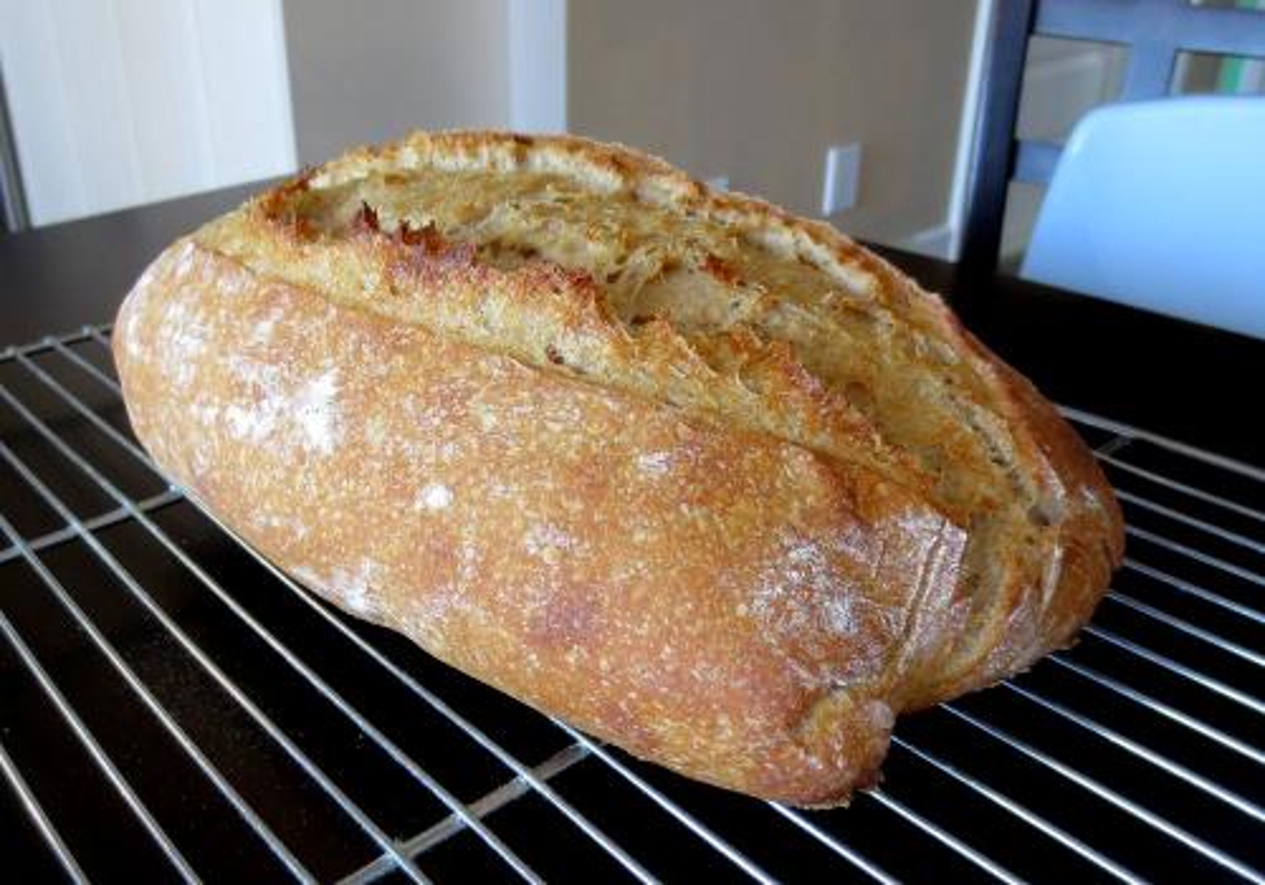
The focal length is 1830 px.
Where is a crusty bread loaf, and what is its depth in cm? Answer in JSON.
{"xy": [623, 451], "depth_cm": 39.9}
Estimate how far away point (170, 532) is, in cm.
48.9
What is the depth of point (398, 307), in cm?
44.7
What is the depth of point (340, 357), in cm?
44.0
